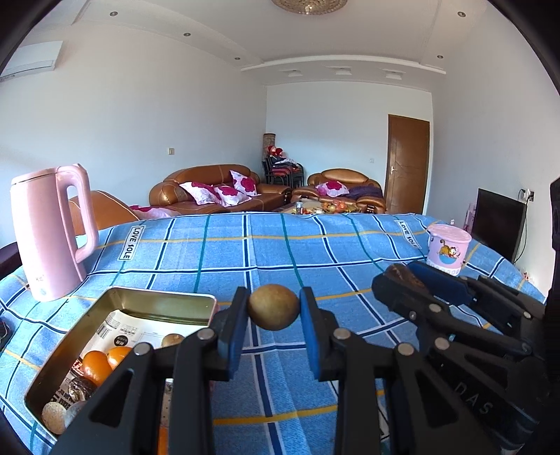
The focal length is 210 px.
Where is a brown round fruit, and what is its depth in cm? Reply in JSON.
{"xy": [273, 308], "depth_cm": 10.5}
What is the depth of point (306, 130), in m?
3.940
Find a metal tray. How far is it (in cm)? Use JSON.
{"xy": [160, 305], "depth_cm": 21.6}
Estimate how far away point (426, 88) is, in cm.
252.9
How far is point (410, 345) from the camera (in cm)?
6.4
